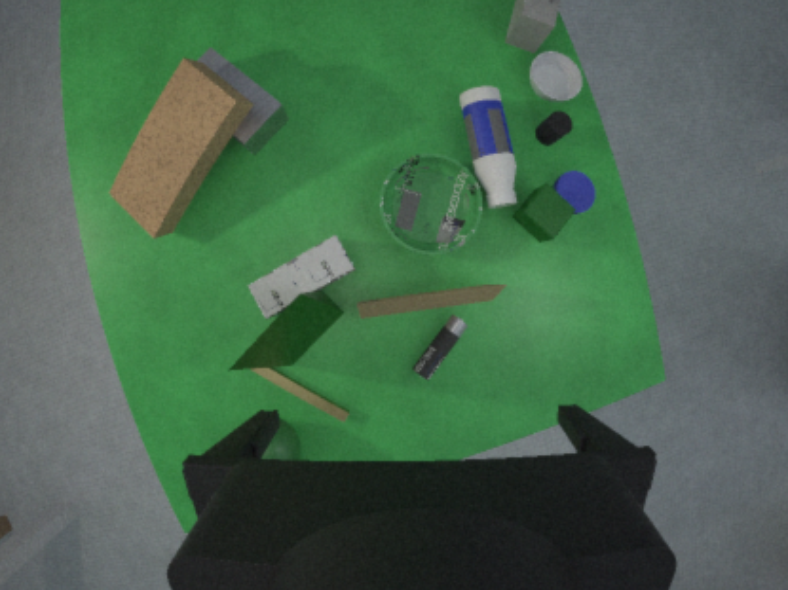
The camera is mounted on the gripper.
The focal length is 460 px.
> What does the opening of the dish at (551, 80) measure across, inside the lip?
roughly 0.059 metres
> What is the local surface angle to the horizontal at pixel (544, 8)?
roughly 3°
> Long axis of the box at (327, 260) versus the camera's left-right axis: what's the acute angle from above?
roughly 29°
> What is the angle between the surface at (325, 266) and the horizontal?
roughly 0°
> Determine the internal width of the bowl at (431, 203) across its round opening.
roughly 0.096 metres
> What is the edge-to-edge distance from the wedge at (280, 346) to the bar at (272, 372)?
roughly 0.012 metres
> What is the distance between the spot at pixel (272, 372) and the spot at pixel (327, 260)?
roughly 0.133 metres
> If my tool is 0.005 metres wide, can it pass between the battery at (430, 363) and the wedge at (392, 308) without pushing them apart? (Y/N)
Y
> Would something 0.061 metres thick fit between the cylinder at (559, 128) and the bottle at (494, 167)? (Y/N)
N
